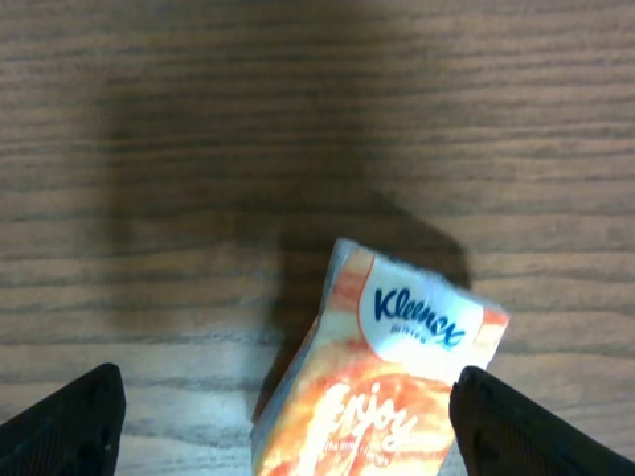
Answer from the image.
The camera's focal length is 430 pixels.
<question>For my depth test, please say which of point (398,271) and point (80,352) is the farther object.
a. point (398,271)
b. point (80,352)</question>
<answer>b</answer>
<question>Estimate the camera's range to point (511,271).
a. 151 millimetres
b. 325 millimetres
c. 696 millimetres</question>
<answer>a</answer>
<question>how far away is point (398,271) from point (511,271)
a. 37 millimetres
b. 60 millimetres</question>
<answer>b</answer>
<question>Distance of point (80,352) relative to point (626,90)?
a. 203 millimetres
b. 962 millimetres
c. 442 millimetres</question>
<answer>a</answer>
